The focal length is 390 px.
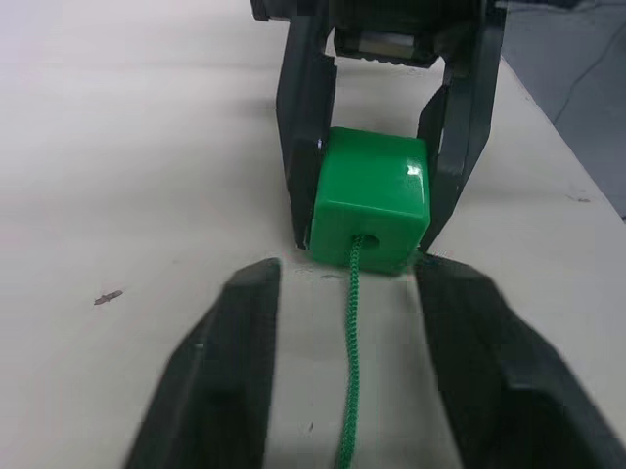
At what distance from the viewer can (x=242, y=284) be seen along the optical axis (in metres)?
0.075

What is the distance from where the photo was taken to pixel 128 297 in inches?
4.32

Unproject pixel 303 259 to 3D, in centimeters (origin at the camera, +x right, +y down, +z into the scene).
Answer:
(-0.3, 0.7, 11.5)

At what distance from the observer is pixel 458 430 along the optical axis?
7.0 cm

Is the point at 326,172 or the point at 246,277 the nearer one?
the point at 246,277

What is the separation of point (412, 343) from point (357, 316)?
16mm

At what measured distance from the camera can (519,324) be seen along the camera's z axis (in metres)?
0.067

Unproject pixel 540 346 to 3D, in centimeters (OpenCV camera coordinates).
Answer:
(3.8, 1.9, 6.4)

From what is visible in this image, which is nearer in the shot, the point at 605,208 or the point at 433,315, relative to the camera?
the point at 433,315

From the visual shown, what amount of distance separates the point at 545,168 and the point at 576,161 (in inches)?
0.64

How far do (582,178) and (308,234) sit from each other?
11.4cm

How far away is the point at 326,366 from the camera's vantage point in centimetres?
9.5

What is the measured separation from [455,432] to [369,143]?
0.072 metres

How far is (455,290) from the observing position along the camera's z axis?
74 millimetres

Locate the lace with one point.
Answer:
(351, 370)

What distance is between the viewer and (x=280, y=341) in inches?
3.89

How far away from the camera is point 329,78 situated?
0.355 feet

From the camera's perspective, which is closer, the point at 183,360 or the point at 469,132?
the point at 183,360
